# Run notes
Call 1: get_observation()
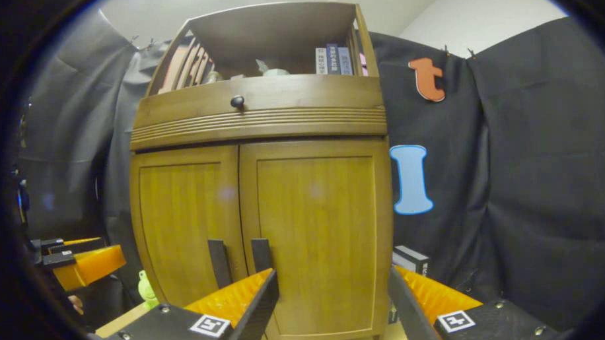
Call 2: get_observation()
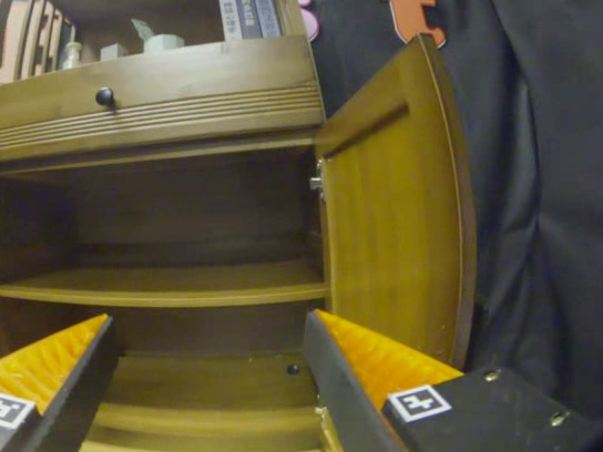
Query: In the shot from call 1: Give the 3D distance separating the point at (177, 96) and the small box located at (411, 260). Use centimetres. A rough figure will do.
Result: Between the point at (177, 96) and the small box located at (411, 260), the distance is 75 cm.
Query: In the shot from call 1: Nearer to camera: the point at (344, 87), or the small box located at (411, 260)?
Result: Of the two, the point at (344, 87) and the small box located at (411, 260), the one nearest the camera is the point at (344, 87).
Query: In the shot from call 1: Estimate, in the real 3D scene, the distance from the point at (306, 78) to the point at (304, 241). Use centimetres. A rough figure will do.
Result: A straight line from the point at (306, 78) to the point at (304, 241) would be 35 cm long.
